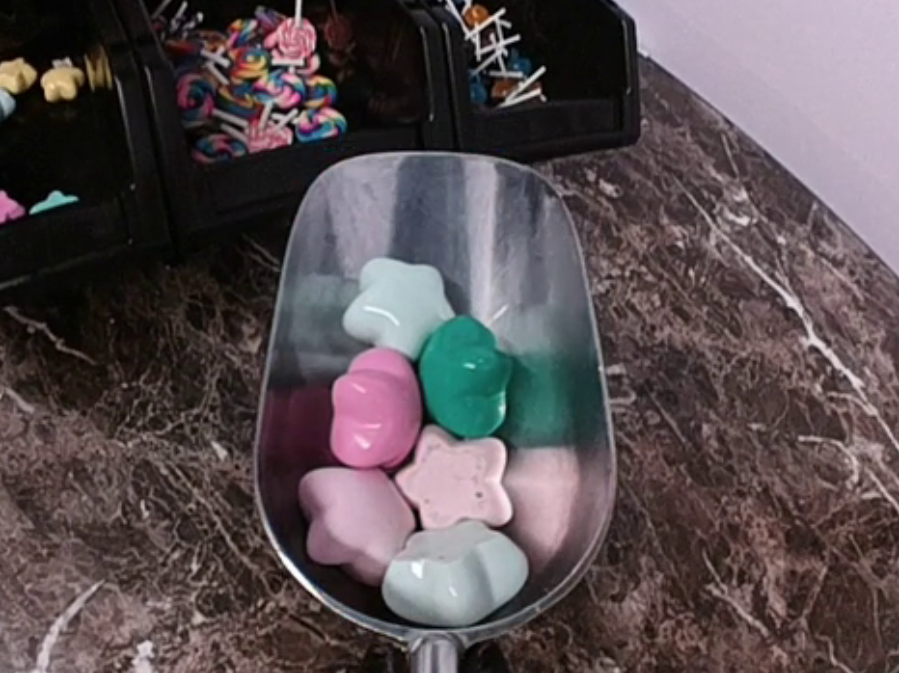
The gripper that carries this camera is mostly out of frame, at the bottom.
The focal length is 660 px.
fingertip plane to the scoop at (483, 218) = 3.1 inches
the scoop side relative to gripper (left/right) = Right
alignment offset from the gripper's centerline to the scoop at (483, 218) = 0.4 inches right; 1.9 inches up
